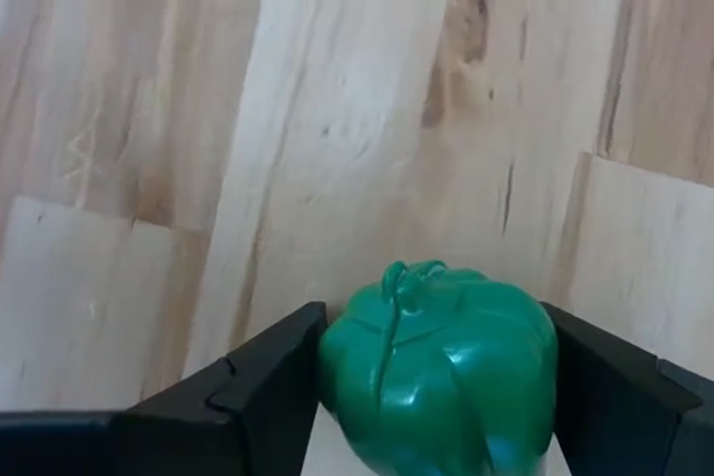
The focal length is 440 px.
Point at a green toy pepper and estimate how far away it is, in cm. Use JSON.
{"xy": [436, 367], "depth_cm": 7.3}
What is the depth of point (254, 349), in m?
0.078
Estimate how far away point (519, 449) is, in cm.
7.6
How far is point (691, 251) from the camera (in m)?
0.107
